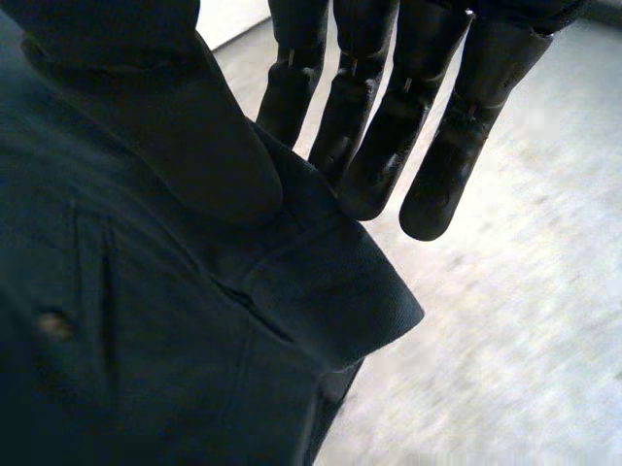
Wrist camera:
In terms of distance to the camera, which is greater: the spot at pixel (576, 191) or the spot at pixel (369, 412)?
spot at pixel (576, 191)
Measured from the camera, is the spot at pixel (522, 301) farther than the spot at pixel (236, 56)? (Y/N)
N
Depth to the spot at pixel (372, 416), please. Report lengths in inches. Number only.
20.2
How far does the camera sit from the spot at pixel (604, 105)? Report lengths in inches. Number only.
32.9
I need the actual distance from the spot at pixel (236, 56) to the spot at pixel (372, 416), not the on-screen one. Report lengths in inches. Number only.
34.3
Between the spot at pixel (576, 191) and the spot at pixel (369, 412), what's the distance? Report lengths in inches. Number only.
22.2
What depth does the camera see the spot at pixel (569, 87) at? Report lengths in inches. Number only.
34.1
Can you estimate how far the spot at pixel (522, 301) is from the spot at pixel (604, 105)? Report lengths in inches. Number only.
21.7
